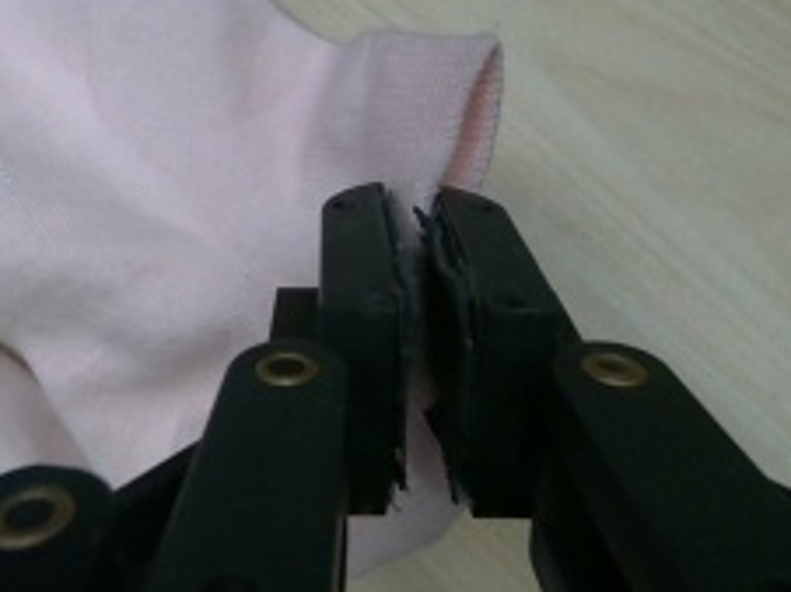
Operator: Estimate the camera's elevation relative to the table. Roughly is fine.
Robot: 171 mm
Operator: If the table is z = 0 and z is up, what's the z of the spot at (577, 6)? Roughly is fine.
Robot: 0 mm
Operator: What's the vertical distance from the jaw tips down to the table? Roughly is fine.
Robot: 63 mm
